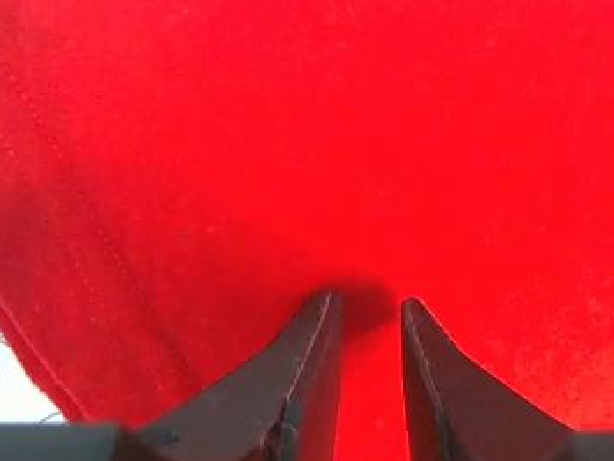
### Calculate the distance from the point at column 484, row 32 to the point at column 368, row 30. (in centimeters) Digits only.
2.5

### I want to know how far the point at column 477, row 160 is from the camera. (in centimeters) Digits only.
14.5

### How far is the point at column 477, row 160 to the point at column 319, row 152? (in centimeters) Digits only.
3.5

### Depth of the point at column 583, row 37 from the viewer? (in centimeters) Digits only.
14.3

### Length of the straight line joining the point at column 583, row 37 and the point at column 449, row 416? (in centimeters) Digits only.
9.8

